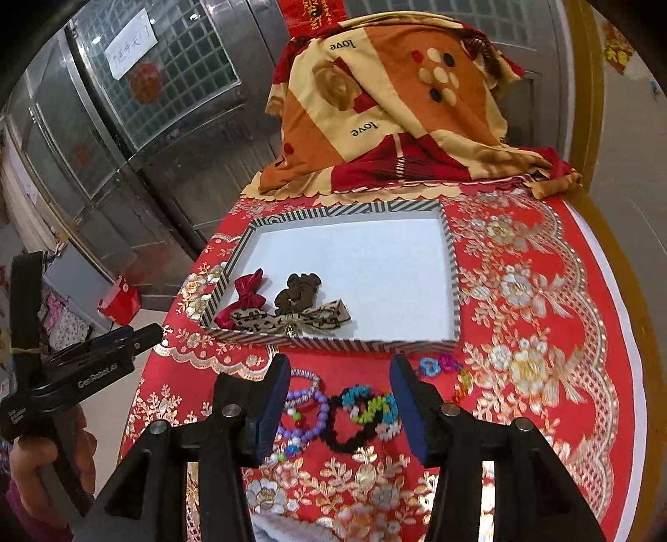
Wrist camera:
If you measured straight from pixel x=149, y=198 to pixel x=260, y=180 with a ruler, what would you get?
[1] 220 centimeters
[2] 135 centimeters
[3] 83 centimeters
[3] 83 centimeters
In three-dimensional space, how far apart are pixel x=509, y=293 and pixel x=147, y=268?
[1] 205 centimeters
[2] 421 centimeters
[1] 205 centimeters
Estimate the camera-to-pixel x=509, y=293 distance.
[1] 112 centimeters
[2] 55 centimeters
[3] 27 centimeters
[3] 27 centimeters
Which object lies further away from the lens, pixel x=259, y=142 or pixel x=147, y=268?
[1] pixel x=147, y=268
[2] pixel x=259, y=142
[1] pixel x=147, y=268
